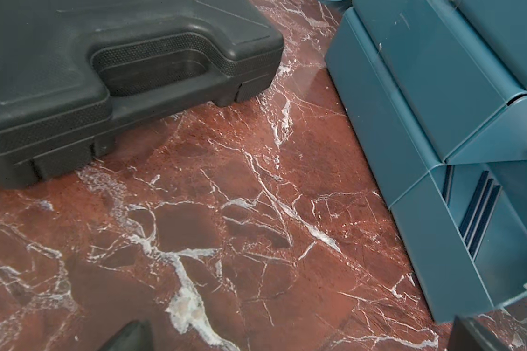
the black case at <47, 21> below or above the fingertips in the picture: above
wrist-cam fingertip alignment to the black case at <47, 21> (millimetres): left 163 / up 68
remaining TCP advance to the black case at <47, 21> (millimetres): 154
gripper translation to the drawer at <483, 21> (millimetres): right 124 / up 67 / forward 165
